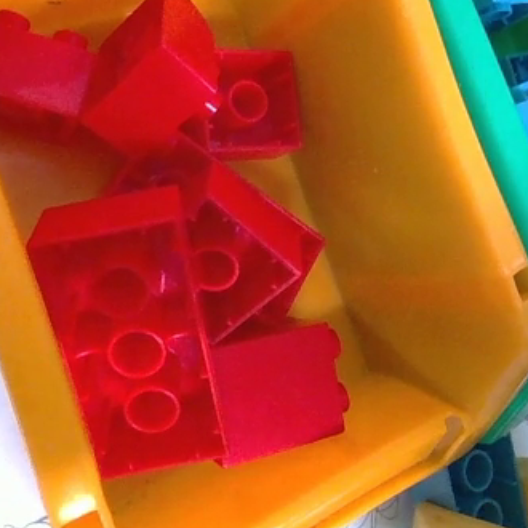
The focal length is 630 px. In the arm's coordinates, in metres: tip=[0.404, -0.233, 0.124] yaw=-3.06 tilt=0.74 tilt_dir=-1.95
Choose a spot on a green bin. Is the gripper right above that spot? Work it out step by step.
Green bin: pixel (480, 87)
Going straight down, the gripper lands at: (143, 368)
Error right in the picture ≈ 0.077 m
Error up in the picture ≈ 0.066 m
Picture right, in the arm's axes = (cos(yaw), sin(yaw)) = (cos(-3.06), sin(-3.06)) = (-0.997, -0.082)
Picture up, in the arm's axes = (-sin(yaw), cos(yaw)) = (0.082, -0.997)
Move = error right · picture right + error up · picture up = 0.077 · (-0.997, -0.082) + 0.066 · (0.082, -0.997) = (-0.071, -0.072) m
New position = tip + move = (0.404, -0.233) + (-0.071, -0.072) = (0.333, -0.305) m
Length of the move = √((-0.071)² + (-0.072)²) = 0.101 m
Lined up (within 0.02 m)? 0.101 ≥ 0.02, so no
